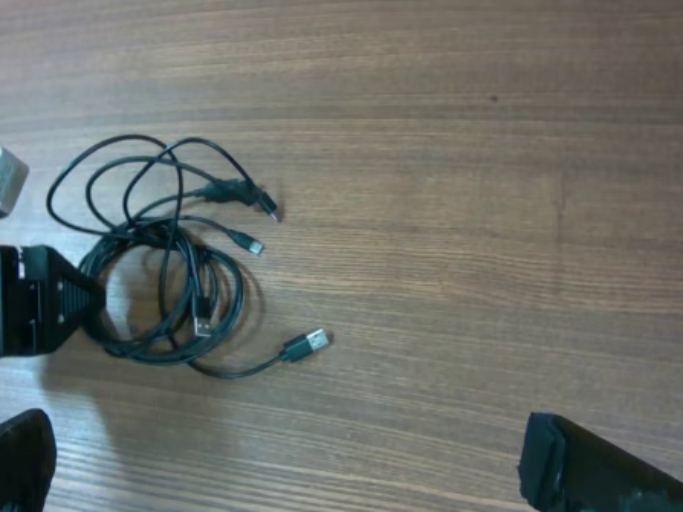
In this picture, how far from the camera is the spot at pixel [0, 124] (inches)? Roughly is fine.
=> The camera is 19 in from the spot at pixel [0, 124].
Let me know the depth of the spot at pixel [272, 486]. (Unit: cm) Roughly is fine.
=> Looks like 31 cm.
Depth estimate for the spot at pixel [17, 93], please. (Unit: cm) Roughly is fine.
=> It's 48 cm away.
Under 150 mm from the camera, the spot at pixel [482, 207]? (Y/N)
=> N
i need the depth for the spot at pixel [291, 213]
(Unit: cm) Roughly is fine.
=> 39 cm, roughly.
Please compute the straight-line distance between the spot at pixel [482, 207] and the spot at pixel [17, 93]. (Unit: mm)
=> About 473 mm.
